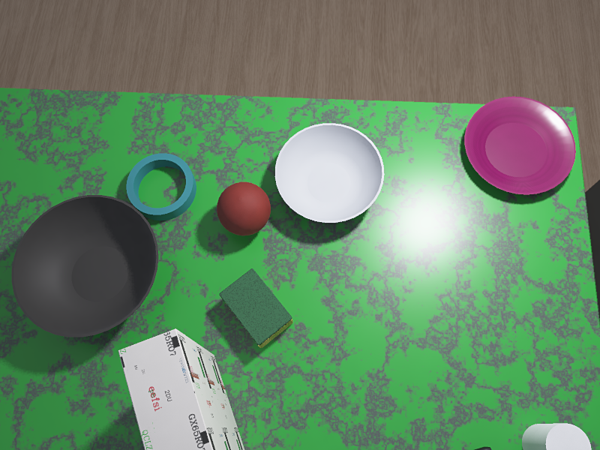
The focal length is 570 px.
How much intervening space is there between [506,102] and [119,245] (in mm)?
605

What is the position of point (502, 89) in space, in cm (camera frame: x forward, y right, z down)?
(175.6, 61.8, -41.4)

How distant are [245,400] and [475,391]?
298 millimetres

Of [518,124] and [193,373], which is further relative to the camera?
[518,124]

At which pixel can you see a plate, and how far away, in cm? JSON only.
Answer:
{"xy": [520, 145], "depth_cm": 85.0}

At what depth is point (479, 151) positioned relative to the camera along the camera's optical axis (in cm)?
84.3

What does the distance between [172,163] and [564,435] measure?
0.619 meters

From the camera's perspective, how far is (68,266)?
2.652 ft

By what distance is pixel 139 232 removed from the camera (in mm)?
797

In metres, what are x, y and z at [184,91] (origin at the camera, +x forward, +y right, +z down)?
(1.788, -0.361, -0.414)

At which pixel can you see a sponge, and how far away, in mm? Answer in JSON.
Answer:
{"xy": [256, 307], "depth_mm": 750}

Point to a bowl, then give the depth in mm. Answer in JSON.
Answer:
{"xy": [329, 172], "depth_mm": 845}

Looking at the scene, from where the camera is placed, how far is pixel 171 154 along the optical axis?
0.841 meters

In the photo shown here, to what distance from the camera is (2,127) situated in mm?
892

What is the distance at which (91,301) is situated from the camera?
2.598ft

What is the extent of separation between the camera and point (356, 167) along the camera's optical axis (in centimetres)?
84.2

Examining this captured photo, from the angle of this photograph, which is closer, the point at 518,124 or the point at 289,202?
the point at 289,202

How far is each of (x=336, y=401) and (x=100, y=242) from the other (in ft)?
1.301

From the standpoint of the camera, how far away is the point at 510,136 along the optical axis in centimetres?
85.6

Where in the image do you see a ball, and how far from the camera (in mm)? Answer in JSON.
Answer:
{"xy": [243, 208], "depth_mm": 758}

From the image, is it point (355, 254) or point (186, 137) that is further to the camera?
point (186, 137)
